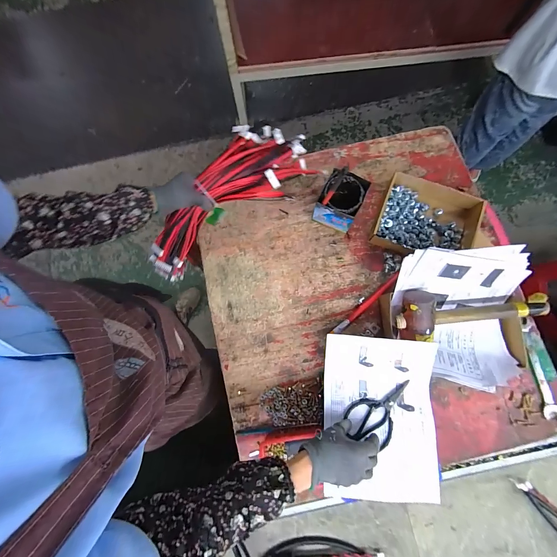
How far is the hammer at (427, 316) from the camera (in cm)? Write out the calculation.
Opposite edges: (401, 307), (549, 312)
Real span across the view ≈ 30.3 cm
Span in the image = √((549 − 401)² + (312 − 307)²) = 148 px
Focal length ≈ 260 px
Depth = focal length × real span ÷ span in the image = 260 × 30.3 ÷ 148 = 53.2 cm
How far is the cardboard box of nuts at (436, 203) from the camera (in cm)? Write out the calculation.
Opposite edges: (381, 206), (476, 237)
Real span across the view ≈ 24.3 cm
Span in the image = √((476 − 381)² + (237 − 206)²) = 100 px
Depth = focal length × real span ÷ span in the image = 260 × 24.3 ÷ 100 = 63.2 cm
